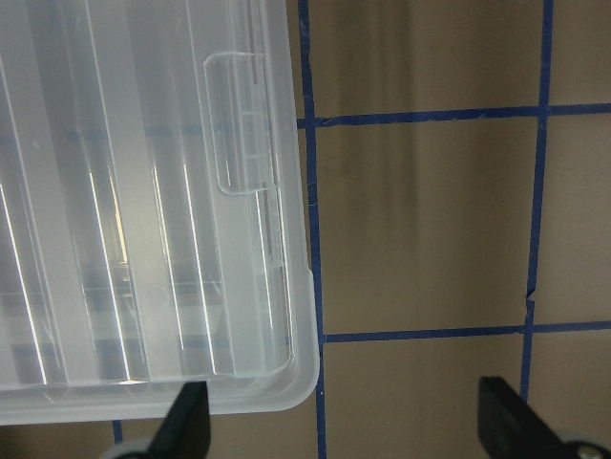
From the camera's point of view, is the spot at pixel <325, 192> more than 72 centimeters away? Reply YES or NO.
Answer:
NO
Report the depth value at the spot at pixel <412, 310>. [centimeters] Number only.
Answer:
50.1
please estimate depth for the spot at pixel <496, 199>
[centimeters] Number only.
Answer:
47.2
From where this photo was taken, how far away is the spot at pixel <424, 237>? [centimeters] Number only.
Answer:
48.1
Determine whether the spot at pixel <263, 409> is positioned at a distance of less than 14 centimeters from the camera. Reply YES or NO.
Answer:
NO
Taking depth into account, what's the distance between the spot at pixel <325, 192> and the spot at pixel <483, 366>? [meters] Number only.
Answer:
0.276
